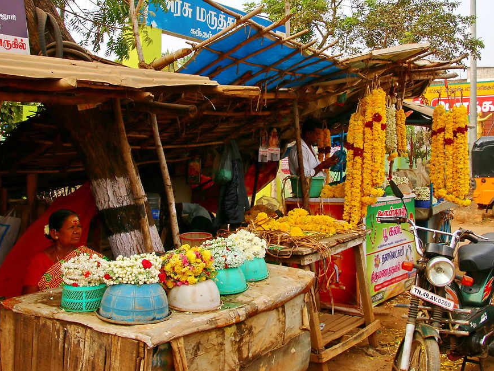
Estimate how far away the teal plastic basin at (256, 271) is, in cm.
339.3
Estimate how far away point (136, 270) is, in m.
2.52
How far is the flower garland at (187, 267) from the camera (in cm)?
273.0
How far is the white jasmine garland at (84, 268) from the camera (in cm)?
263.5
